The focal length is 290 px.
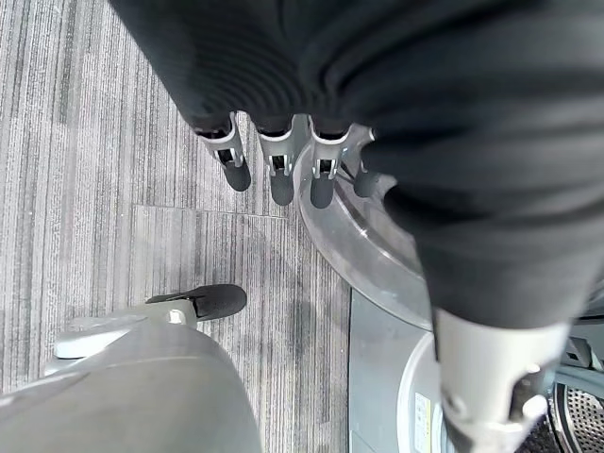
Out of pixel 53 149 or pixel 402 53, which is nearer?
pixel 402 53

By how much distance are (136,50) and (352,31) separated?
657 millimetres

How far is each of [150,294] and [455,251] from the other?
0.58 m

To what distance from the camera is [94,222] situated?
51.0cm

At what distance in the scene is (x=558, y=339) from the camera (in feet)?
0.22

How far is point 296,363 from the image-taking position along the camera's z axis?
0.63 meters

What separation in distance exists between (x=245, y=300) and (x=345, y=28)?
55.8cm

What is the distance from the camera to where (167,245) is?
1.791 ft

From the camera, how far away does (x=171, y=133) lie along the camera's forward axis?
0.55 m

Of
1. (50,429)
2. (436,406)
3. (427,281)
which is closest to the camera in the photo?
(427,281)

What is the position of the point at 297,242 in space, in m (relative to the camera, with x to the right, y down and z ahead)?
(-0.023, -0.004, 0.627)

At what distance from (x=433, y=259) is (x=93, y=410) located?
0.492 feet

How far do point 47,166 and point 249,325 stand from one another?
1.447ft

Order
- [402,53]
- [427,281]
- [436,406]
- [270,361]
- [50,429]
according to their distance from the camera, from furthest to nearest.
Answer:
[270,361], [436,406], [50,429], [427,281], [402,53]

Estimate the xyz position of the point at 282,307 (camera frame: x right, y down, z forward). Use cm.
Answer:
(-5.5, 13.3, 61.5)

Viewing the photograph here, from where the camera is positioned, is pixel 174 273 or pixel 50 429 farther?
pixel 174 273

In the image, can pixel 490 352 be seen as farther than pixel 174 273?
No

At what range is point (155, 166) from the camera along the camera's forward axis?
54.1 centimetres

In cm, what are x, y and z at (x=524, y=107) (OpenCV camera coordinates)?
(3.4, -2.1, 4.6)

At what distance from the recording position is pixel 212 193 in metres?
0.57

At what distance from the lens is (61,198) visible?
49.5 cm

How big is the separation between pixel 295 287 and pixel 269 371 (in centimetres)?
17.8

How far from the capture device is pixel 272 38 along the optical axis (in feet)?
0.20
